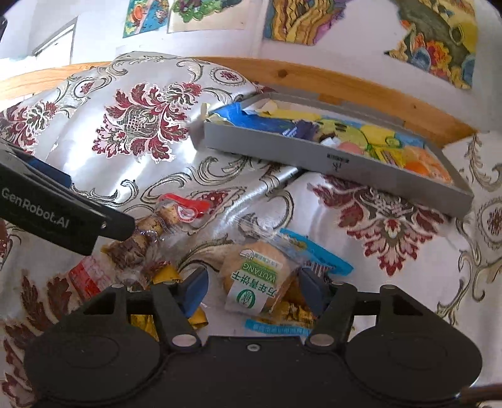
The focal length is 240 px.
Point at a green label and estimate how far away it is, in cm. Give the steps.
Pixel: (257, 269)
Endpoints: (242, 263), (276, 278)
Span in the image = √((276 - 242)² + (278 - 263)²) = 37 px
Real span ≈ 2.3 cm
Depth = focal length · real span / span in the image = 240 · 2.3 / 37 = 14.9 cm
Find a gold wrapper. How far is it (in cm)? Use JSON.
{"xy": [168, 272], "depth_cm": 17.9}
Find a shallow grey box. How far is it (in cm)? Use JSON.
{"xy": [452, 200], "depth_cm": 19.6}
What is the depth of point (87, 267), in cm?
15.6
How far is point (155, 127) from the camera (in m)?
0.293
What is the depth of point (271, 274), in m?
0.146
